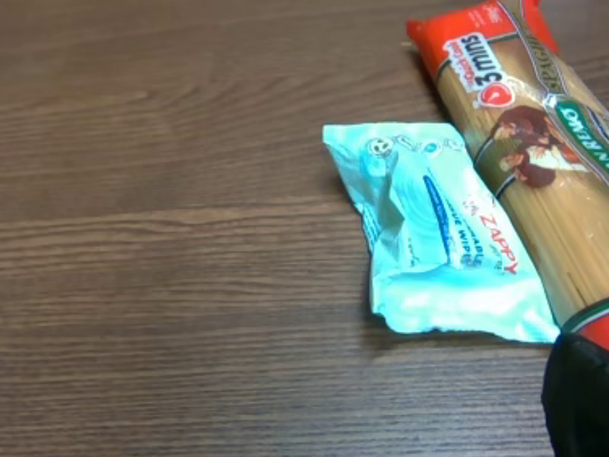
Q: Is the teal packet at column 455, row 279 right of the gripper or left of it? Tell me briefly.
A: Right!
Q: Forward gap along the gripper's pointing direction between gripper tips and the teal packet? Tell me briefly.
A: The teal packet: 0.120 meters.
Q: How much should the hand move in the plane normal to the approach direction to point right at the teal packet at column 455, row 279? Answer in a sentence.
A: It's 0.089 meters right and 0.072 meters down in the gripper's frame.
